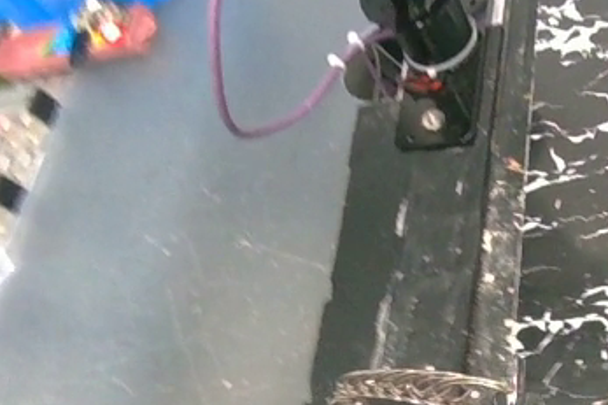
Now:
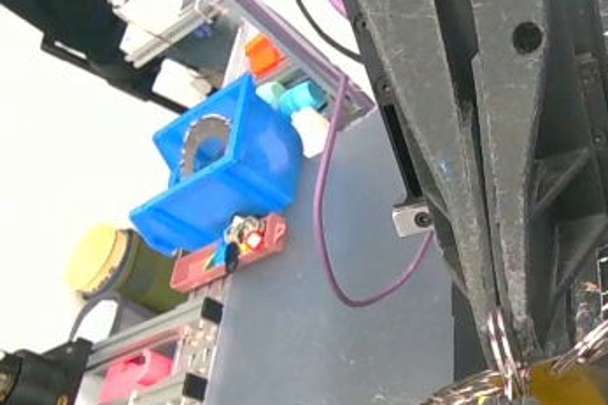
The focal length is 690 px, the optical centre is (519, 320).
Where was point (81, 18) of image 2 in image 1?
out of view
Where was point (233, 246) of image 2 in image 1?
[85, 36]
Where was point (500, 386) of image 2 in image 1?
moved
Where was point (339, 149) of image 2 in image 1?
out of view
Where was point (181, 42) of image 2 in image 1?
out of view
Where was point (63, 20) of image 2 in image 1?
out of view
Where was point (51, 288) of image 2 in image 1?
out of view
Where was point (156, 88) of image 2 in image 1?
out of view
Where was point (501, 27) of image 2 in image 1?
out of view
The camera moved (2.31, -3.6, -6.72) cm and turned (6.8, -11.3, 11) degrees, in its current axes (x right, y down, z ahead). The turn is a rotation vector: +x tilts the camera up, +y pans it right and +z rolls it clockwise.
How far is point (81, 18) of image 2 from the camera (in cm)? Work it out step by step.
Match in image 1: out of view, so can't triangulate
Estimated depth ≈ 145.7 cm
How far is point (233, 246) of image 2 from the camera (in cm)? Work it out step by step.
Match in image 1: (85, 36)
Lens distortion: too large to triangulate
Estimated depth ≈ 91.3 cm
